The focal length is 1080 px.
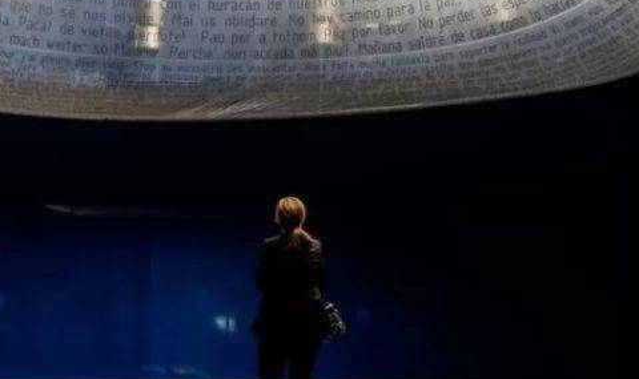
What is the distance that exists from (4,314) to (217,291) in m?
2.87

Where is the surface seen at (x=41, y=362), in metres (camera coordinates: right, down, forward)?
(-3.71, 2.32, 14.36)

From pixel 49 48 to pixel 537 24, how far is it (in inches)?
187

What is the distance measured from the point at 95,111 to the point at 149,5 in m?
1.24

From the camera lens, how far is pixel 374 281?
14.8 meters

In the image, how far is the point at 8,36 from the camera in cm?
1041

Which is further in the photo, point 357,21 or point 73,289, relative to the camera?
point 73,289

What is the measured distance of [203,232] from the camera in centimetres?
1470

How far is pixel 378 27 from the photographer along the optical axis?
10.7m

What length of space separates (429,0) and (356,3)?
0.74m

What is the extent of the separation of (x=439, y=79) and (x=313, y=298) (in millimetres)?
4826

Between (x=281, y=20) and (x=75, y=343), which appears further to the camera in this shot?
(x=75, y=343)

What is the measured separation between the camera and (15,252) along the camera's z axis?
1446 centimetres

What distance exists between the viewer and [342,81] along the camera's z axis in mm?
11070

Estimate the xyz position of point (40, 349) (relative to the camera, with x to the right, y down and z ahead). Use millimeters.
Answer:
(-3733, 2141, 14380)

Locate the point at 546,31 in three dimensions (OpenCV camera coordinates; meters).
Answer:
(2.09, -1.46, 10.09)

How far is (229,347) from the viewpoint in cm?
1455

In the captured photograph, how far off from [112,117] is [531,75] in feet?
13.8

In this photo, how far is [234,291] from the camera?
14613 mm

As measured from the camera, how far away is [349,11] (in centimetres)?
1077

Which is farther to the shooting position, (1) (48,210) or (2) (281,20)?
(1) (48,210)
